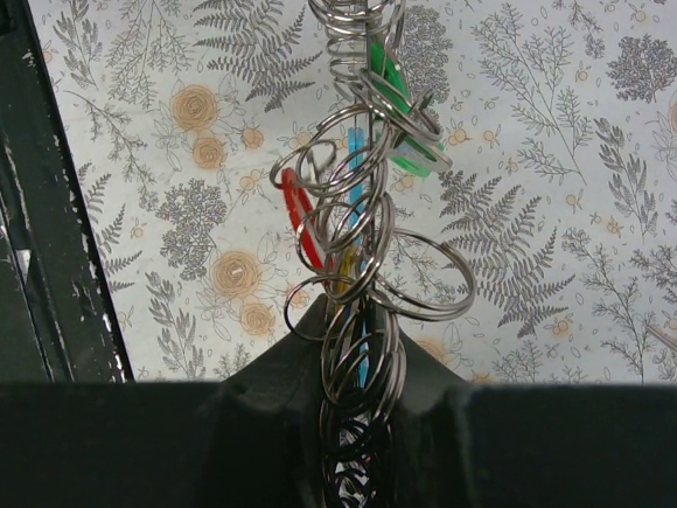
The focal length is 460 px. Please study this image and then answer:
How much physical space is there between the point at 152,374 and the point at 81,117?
0.754 feet

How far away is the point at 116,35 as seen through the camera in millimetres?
398

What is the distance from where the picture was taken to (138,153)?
1.296 ft

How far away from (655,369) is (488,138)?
240 mm

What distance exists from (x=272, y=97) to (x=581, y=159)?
26.9 centimetres

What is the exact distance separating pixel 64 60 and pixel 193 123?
0.127 meters

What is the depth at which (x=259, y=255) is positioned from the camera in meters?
0.389

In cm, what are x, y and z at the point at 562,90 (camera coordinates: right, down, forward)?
(19.1, -14.0, 38.1)

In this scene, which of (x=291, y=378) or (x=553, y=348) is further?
(x=553, y=348)

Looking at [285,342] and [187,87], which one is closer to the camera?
[285,342]

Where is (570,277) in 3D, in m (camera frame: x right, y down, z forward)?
(0.195, 0.020, 0.378)

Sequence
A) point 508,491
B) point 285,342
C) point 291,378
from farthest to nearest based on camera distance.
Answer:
point 285,342
point 291,378
point 508,491

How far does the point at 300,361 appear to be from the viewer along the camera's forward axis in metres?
0.090

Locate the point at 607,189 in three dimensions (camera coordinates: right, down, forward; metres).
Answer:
(0.228, -0.055, 0.378)

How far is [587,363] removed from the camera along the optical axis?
376mm

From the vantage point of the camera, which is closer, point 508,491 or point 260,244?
point 508,491

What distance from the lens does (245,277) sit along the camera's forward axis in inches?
15.32

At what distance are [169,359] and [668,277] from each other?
0.427 m

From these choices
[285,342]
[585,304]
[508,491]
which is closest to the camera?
[508,491]

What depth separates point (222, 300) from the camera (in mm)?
390

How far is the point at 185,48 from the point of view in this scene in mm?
395

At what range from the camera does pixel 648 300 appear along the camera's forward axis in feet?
1.231

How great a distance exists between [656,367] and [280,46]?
0.420m
